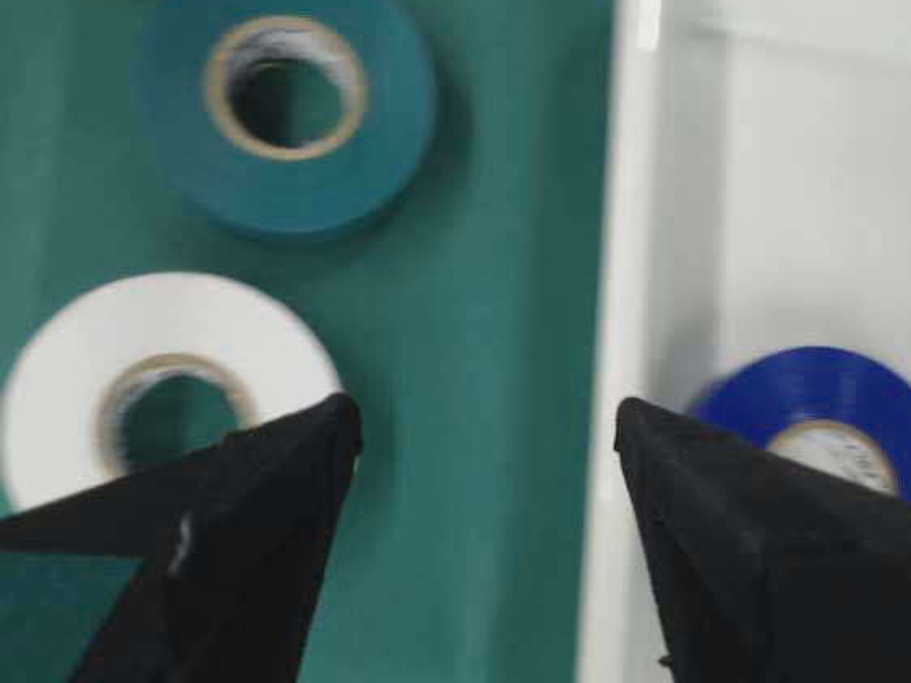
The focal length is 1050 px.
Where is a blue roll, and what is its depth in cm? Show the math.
Position in the image: (214, 34)
Edge pixels: (146, 112), (435, 112)
Span in the image = 435 - 146 = 289 px
True span ≈ 6.9 cm
Depth = focal length × true span / span in the image = 1050 × 6.9 / 289 = 25.1 cm
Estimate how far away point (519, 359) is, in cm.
27.9
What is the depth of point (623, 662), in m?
0.230
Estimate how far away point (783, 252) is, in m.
0.293
